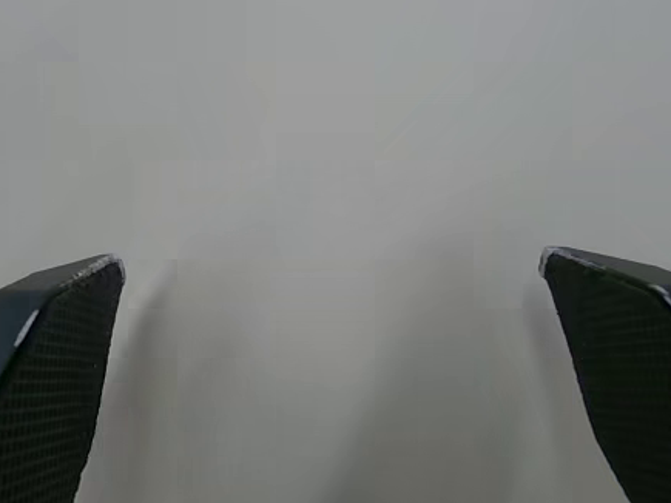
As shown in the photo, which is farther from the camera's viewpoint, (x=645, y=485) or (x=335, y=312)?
(x=335, y=312)

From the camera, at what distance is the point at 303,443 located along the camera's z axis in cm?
10.1

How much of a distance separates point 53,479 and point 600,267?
7.6 centimetres

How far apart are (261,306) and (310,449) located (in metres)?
0.027

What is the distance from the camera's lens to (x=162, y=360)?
0.107 meters

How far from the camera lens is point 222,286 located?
0.114 m

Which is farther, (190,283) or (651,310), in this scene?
(190,283)

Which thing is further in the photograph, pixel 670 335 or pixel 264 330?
pixel 264 330

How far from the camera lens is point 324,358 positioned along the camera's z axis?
108mm

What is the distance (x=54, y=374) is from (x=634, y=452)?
0.238 feet

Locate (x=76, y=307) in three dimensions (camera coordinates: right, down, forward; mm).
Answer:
(-34, 7, 77)

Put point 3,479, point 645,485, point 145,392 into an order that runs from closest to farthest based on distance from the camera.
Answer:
point 3,479, point 645,485, point 145,392

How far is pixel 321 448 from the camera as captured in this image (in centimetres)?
10.0

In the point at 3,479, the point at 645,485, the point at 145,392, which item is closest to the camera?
the point at 3,479

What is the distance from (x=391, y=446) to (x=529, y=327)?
3.2 cm

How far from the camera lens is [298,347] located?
108mm

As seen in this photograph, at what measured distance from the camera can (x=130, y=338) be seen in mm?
109

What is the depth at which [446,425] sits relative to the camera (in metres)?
0.102

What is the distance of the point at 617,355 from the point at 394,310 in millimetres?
39

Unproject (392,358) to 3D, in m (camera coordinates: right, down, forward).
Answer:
(0.010, 0.018, 0.108)

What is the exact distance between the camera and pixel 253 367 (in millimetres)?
106

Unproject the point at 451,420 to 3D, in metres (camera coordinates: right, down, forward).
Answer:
(0.019, 0.028, 0.103)
